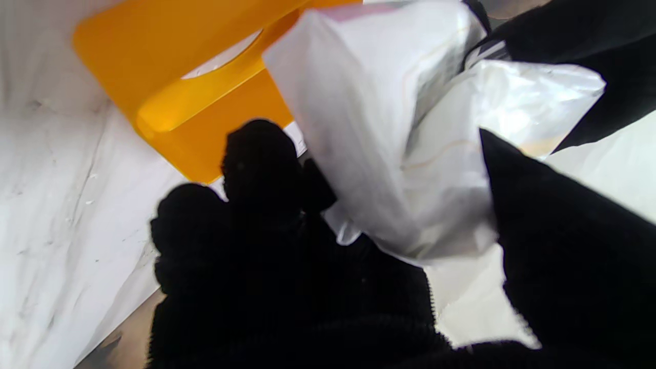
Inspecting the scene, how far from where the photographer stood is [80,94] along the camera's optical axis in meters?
0.159

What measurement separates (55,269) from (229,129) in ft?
0.690

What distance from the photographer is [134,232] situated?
0.308 m

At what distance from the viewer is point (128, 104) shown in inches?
5.05

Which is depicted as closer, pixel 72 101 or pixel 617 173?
pixel 72 101

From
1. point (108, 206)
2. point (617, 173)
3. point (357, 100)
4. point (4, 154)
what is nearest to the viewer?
point (357, 100)

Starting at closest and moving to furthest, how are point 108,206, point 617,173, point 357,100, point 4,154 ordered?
point 357,100, point 4,154, point 108,206, point 617,173

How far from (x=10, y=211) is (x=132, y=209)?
9.8 cm

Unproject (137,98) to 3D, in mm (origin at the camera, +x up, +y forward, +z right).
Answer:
(40, 127, -86)

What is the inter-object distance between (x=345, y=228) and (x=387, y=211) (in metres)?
0.014

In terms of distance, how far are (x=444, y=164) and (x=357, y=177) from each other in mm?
23

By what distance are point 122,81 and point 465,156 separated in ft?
0.485

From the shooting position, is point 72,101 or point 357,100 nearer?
point 357,100

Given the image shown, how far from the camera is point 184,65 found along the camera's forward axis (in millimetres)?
129

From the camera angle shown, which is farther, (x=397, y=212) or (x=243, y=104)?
(x=243, y=104)

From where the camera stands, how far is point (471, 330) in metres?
0.449

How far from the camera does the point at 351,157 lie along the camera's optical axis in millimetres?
78

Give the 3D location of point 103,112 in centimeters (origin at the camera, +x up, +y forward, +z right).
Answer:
(4.7, 17.8, -14.3)

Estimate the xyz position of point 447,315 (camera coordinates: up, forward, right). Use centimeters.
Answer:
(-21.3, 45.7, 19.7)

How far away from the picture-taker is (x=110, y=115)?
18.3 centimetres

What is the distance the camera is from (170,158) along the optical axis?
17.1 cm

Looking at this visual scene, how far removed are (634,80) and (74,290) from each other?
0.477 m

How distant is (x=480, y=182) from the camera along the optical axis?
7.1 cm
